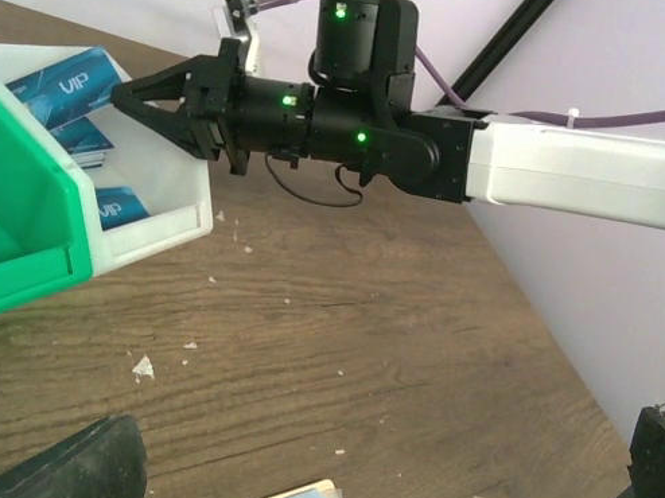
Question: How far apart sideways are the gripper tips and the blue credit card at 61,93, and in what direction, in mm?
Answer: 250 mm left

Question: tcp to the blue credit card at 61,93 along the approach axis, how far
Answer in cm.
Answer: 34.5 cm

